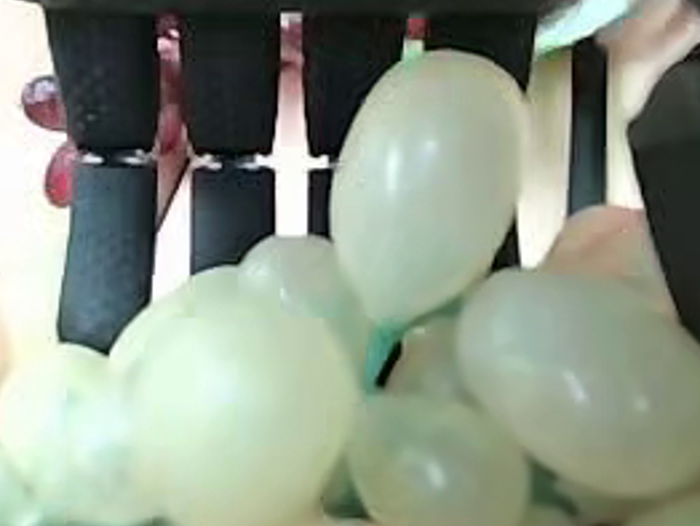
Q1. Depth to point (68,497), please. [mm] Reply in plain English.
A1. Point (68,497) sits 93 mm from the camera.

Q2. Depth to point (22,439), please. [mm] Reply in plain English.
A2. Point (22,439) sits 97 mm from the camera.

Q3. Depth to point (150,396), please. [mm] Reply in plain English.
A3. Point (150,396) sits 88 mm from the camera.

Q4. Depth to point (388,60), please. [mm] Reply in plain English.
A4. Point (388,60) sits 107 mm from the camera.

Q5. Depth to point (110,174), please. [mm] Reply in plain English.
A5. Point (110,174) sits 114 mm from the camera.

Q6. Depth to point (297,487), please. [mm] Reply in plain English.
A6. Point (297,487) sits 87 mm from the camera.

